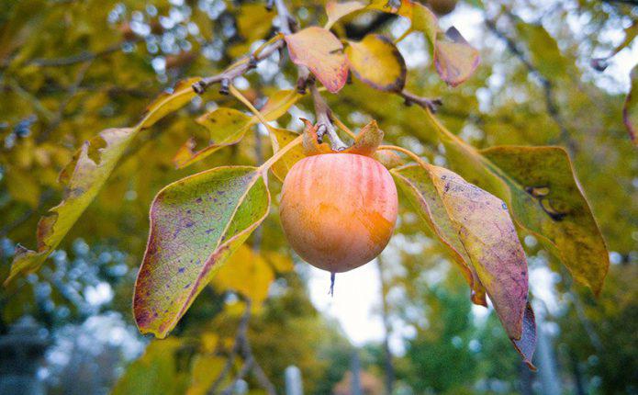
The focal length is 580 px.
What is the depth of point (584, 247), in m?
0.235
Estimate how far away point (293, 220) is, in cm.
19.3
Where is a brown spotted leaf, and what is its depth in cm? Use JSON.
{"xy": [538, 199], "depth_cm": 25.3}
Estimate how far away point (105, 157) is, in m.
0.228
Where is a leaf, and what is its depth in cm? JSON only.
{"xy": [487, 243], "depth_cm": 18.5}
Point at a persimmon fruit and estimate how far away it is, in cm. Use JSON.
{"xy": [338, 209], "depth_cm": 18.9}
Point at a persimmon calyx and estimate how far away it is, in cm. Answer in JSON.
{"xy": [357, 147], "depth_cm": 20.4}
